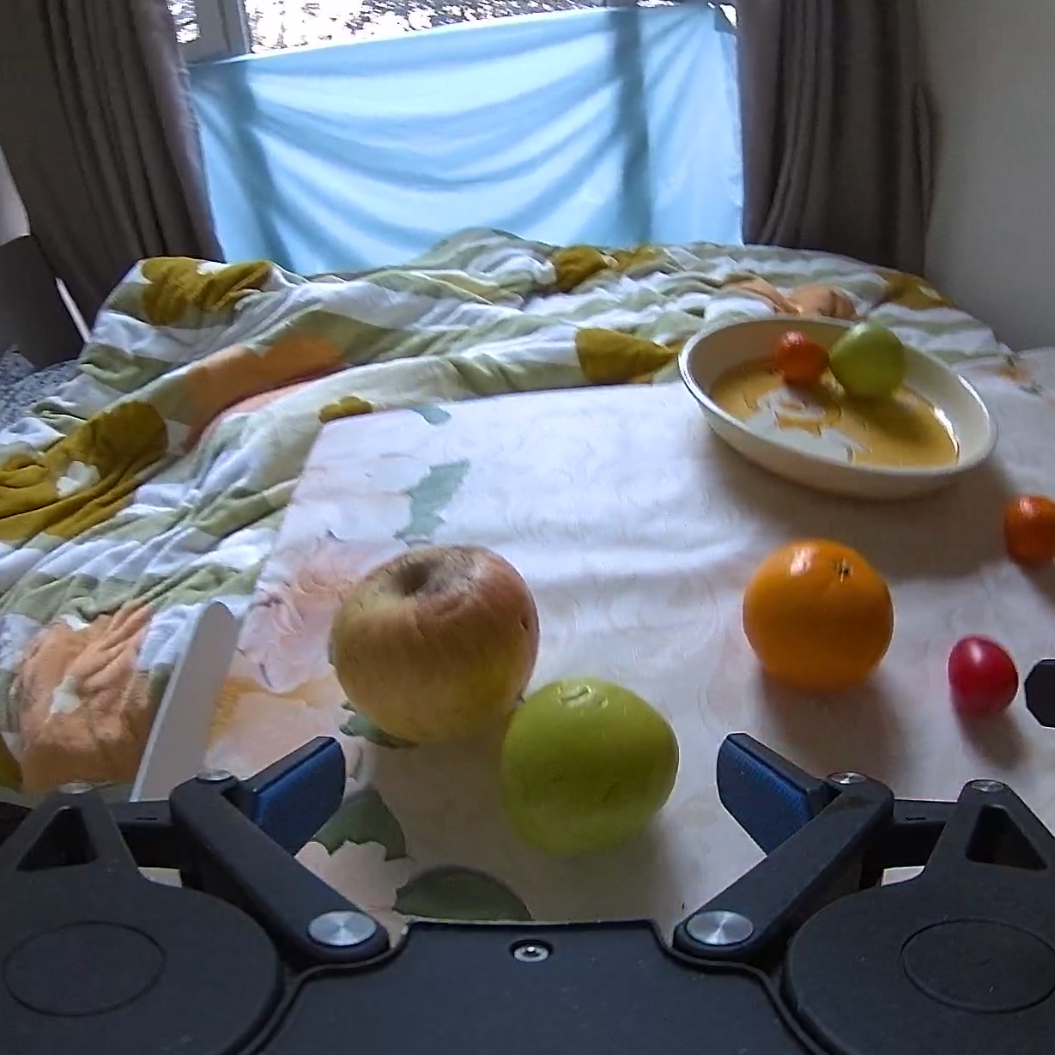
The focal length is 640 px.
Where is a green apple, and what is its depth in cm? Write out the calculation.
Pixel: (588, 766)
Edge pixels: (500, 774), (678, 754)
Span in the image = sqrt((678 - 500)**2 + (774 - 754)**2) = 179 px
Real span ~ 5.1 cm
Depth = focal length * real span / span in the image = 640 * 5.1 / 179 = 18.2 cm
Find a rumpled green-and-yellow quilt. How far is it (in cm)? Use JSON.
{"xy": [103, 481], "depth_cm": 73.6}
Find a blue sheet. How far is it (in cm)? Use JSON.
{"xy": [463, 129], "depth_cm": 117.1}
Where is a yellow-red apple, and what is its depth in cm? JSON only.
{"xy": [435, 644], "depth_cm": 18.7}
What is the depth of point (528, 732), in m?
0.18
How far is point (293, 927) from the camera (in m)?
0.06
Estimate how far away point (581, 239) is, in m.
1.38
